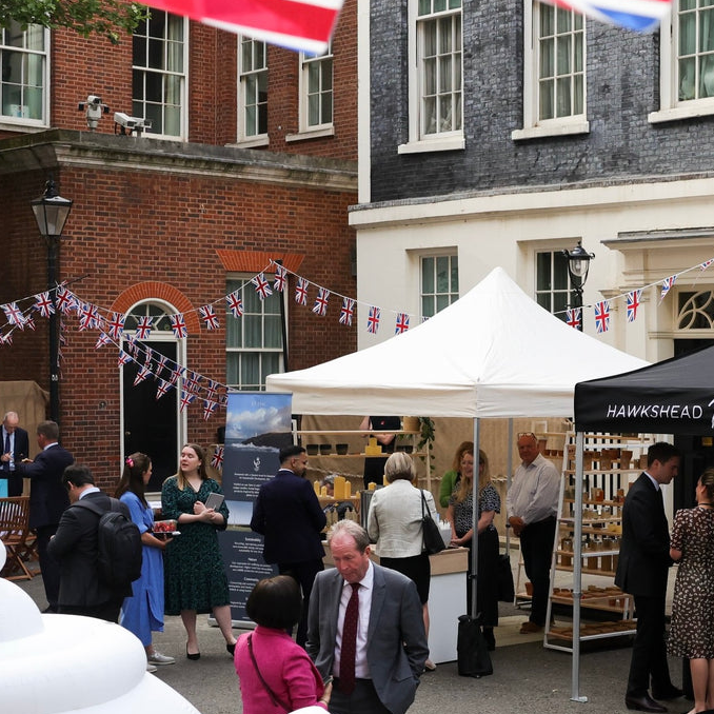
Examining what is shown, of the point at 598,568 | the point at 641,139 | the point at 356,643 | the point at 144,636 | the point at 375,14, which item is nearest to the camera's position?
the point at 356,643

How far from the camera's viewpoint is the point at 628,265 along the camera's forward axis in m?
17.0

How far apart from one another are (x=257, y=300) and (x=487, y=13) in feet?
17.6

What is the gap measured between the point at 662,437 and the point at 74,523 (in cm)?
793

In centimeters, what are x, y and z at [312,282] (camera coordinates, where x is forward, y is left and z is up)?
(2092, 66, 110)

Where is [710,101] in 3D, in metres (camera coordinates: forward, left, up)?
(16.27, -4.04, 2.92)

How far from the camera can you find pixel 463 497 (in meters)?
12.6

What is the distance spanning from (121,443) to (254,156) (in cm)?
456

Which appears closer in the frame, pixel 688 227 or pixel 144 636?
pixel 144 636

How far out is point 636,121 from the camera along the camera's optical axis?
1695 cm

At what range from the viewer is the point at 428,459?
17.0 meters

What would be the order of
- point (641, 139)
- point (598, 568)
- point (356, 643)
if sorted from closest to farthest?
1. point (356, 643)
2. point (598, 568)
3. point (641, 139)

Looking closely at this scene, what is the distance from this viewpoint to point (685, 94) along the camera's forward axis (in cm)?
1669

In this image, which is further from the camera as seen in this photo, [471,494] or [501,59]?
[501,59]

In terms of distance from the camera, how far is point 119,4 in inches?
790

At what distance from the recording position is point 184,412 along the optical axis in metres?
19.7

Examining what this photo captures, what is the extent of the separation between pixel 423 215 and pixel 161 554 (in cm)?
893

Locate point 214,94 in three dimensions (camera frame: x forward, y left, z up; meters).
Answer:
(25.26, 2.55, 4.69)

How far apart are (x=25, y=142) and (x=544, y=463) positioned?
9.13 meters

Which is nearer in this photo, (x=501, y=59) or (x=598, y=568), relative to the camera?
(x=598, y=568)

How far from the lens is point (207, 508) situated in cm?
1151

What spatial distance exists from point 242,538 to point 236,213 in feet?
27.2

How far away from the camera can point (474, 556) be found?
38.0 ft
